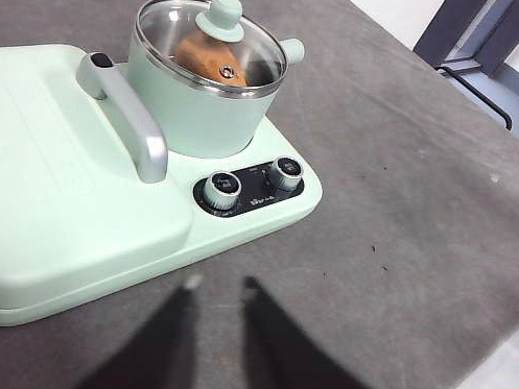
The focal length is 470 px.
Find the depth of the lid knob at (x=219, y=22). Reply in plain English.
From where the picture was taken, the lid knob at (x=219, y=22) is about 0.445 m away.
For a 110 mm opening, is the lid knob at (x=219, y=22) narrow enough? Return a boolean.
true
